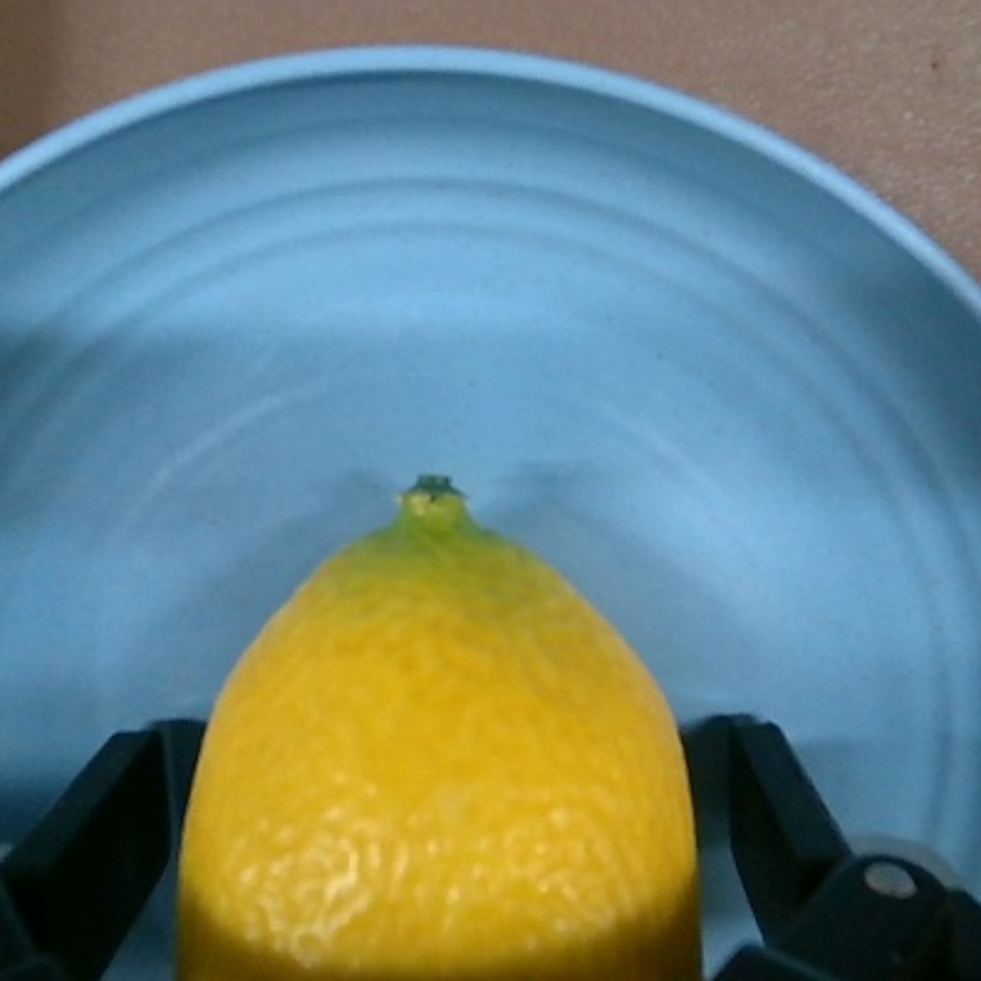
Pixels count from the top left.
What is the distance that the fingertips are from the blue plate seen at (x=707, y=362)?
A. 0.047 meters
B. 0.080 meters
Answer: B.
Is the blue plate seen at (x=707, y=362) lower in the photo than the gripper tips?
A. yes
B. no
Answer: B.
